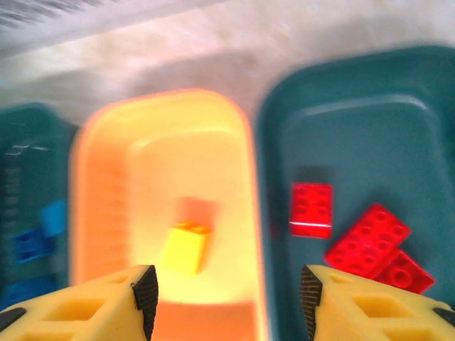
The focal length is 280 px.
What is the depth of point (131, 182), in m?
0.306
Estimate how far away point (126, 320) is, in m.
0.068
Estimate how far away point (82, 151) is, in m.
0.254
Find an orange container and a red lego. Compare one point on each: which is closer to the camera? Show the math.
Orange container: pixel (163, 160), depth ~ 30.3 cm
Red lego: pixel (310, 219), depth ~ 24.0 cm
Depths: 24.0 < 30.3
Answer: red lego
